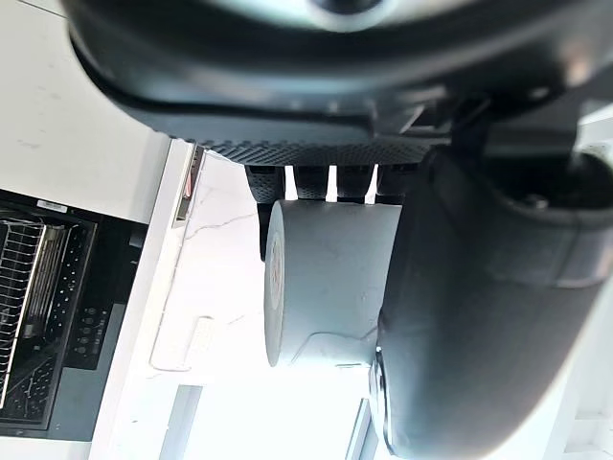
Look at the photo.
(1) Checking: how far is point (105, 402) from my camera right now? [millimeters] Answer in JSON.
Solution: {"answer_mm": 709}
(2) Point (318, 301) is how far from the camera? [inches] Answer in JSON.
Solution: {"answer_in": 4.1}
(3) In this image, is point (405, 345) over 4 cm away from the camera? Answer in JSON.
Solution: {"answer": true}
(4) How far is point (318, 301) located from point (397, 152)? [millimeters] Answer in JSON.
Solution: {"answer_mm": 57}
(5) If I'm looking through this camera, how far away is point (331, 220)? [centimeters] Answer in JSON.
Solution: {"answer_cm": 10.9}
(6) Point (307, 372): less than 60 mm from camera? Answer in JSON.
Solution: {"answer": false}
